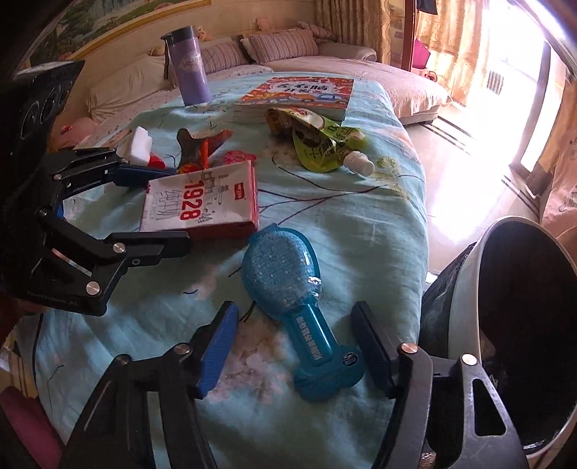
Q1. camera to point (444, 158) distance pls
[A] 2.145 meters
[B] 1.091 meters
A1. B

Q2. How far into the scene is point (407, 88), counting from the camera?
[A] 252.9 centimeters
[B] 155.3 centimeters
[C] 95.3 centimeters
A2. C

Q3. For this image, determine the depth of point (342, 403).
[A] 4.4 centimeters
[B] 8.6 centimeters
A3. B

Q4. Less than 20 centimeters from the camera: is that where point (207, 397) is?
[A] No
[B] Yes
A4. B

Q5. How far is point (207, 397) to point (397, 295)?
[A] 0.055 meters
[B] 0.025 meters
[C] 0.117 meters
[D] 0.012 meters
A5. C

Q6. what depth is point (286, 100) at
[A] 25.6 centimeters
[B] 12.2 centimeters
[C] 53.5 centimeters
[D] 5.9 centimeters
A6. A

